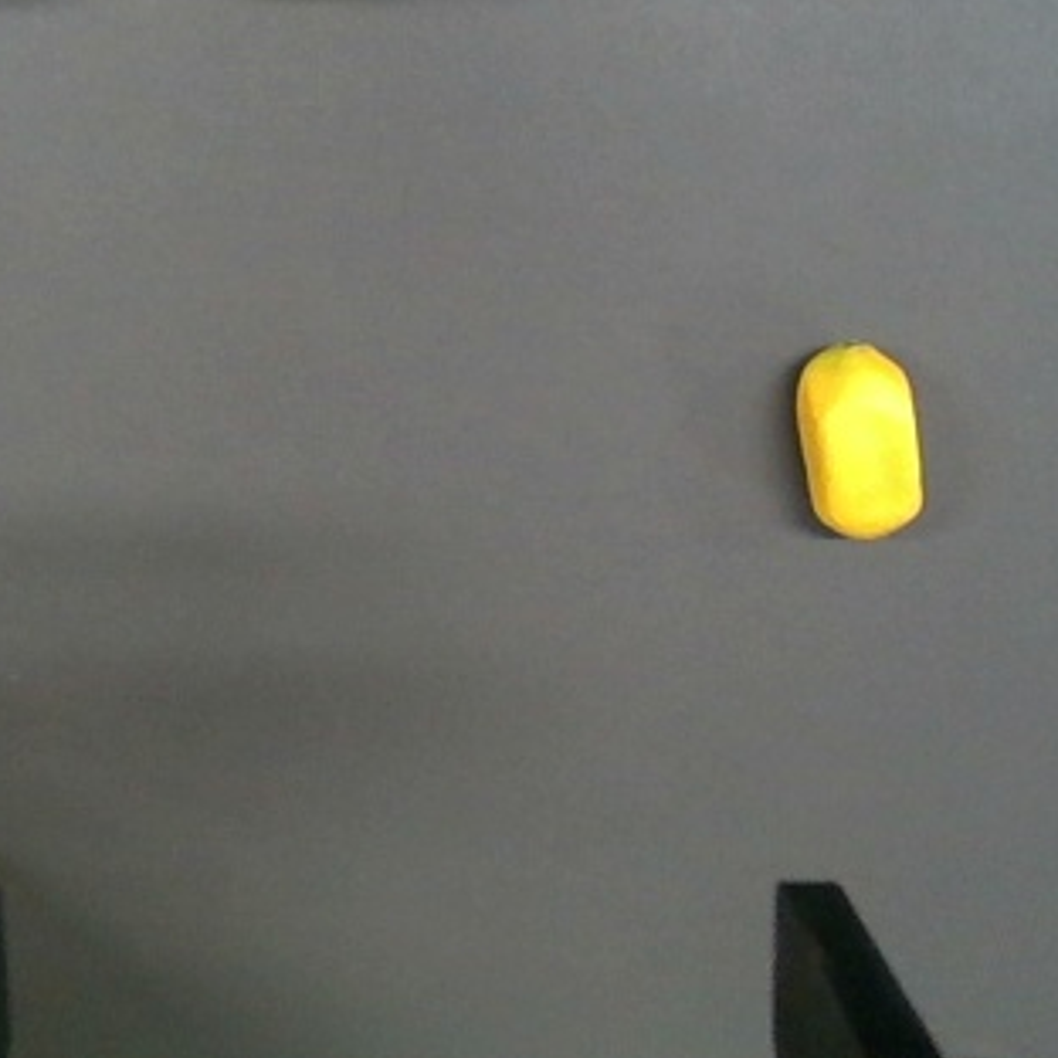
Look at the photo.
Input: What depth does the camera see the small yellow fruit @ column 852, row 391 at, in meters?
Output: 0.519 m.
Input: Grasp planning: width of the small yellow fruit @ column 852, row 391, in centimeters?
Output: 4.5 cm.
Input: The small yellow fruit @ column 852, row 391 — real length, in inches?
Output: 3.2 in.
